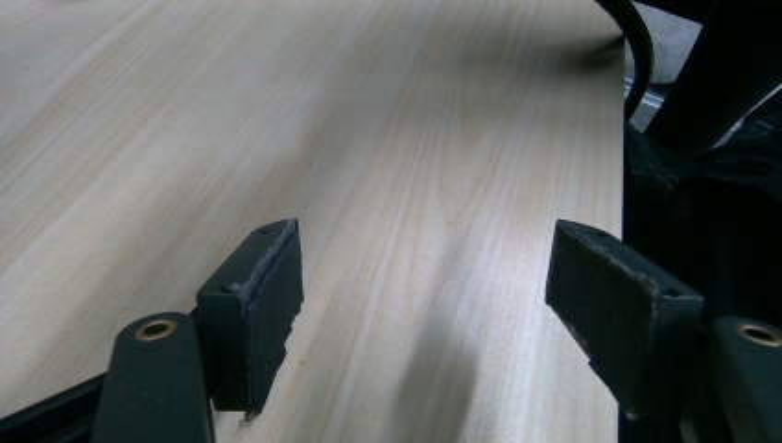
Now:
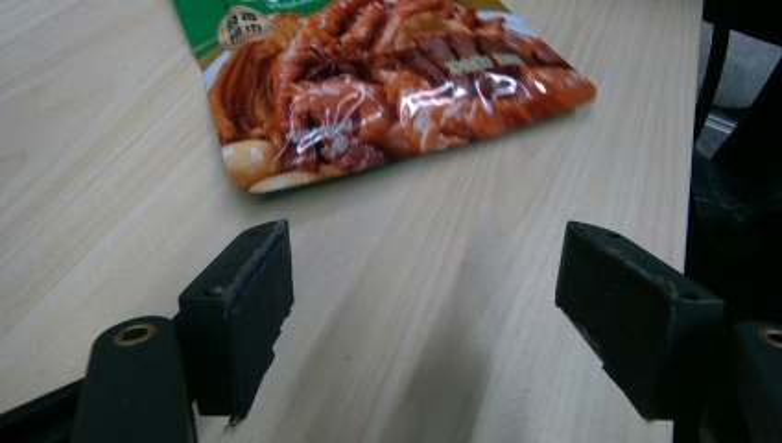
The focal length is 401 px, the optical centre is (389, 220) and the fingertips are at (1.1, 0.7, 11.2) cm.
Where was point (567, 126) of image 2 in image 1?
[506, 109]
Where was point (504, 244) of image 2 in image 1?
[452, 232]
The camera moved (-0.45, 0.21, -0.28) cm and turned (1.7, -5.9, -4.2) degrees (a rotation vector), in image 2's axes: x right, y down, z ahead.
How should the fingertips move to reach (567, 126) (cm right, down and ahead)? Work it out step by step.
In image 1: (506, 109)
Lens distortion: small
With the camera's turn undone = (506, 109) rotated by (-1.7, 5.9, 4.2) degrees = (559, 128)
Shift in x = 559 − 567 = -8 px, too small to triangulate
Estimated depth ≈ 18.1 cm
Right of the camera = (x − centre x) × depth ÷ focal length = (567 − 389) × 18.1 ÷ 401 = 8.0 cm
Down from the camera = (y − centre y) × depth ÷ focal length = (126 − 220) × 18.1 ÷ 401 = -4.2 cm
Offset = (right, down, depth) − fingertips = (8.0, -4.2, 18.1) − (1.1, 0.7, 11.2) = (6.9, -4.9, 6.9) cm
Would closing now pinch that exact spot? no
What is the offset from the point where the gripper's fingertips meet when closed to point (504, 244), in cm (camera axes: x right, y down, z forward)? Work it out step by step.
In image 1: (452, 232)
Lens distortion: small
With the camera's turn undone = (452, 232) rotated by (-1.7, 5.9, 4.2) degrees = (494, 251)
Shift in x = 494 − 504 = -10 px
Pixels from centre = 494 − 389 = 105 px
Depth = (focal length × move right − pixels from centre × move ahead) ÷ shift = (401 × (-0.45) − 105 × (-0.28)) ÷ (-10) = (-180.45 − (-29.4)) ÷ (-10) = -151.05 ÷ (-10) = 15.1 cm
Right of the camera = (x − centre x) × depth ÷ focal length = (504 − 389) × 15.1 ÷ 401 = 4.3 cm
Down from the camera = (y − centre y) × depth ÷ focal length = (244 − 220) × 15.1 ÷ 401 = 0.9 cm
Offset = (right, down, depth) − fingertips = (4.3, 0.9, 15.1) − (1.1, 0.7, 11.2) = (3.2, 0.2, 3.9) cm
Would closing now pinch that exact spot? no
